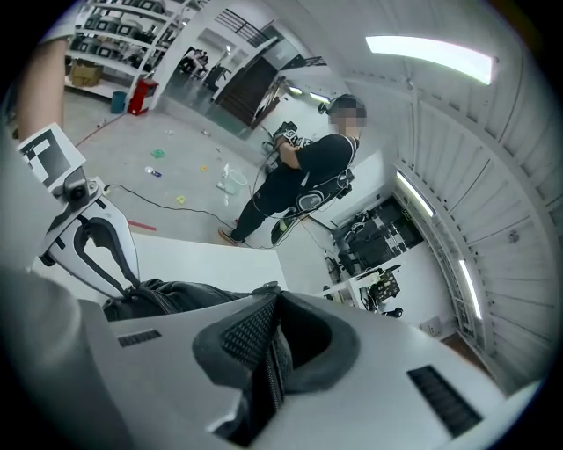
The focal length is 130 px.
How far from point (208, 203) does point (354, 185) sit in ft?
10.550

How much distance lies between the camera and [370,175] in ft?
9.044

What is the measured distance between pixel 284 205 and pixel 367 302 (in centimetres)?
134.5

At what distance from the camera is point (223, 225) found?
1462 mm

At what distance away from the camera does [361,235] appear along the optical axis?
4.182 metres

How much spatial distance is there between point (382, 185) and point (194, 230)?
4368 mm

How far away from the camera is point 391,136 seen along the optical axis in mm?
1960

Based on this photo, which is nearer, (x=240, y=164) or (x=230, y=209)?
(x=230, y=209)

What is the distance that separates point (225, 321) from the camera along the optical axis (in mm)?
65

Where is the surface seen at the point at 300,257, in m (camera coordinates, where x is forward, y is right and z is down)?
(2.357, 0.361, 0.522)

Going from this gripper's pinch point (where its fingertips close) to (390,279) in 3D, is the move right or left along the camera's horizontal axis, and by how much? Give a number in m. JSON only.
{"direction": "right", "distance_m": 1.152}

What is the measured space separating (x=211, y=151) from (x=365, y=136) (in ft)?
10.530

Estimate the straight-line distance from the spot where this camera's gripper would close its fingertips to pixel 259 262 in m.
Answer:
0.413

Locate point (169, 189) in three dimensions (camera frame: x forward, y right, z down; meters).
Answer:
(1.157, -1.188, -0.416)

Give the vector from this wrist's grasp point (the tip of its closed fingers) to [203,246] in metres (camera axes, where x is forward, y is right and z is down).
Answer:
(0.261, -0.223, 0.002)

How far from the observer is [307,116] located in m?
3.626

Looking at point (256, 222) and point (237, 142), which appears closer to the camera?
point (256, 222)

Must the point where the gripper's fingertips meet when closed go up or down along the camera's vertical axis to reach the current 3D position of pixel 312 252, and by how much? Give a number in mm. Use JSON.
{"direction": "down", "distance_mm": 475}

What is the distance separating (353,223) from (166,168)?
15.826ft

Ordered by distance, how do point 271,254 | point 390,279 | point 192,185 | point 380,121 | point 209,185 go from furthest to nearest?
point 380,121 → point 209,185 → point 192,185 → point 390,279 → point 271,254

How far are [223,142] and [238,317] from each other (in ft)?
11.124

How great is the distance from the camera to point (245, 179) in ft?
5.999

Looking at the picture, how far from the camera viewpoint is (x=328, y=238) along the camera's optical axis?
159.48 inches

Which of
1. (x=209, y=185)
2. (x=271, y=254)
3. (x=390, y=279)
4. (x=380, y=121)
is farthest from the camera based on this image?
(x=380, y=121)

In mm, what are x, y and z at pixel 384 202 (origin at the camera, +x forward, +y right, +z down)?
(3808, 3541, -870)

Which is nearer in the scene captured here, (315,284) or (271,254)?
(271,254)

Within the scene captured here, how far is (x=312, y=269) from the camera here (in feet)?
7.994
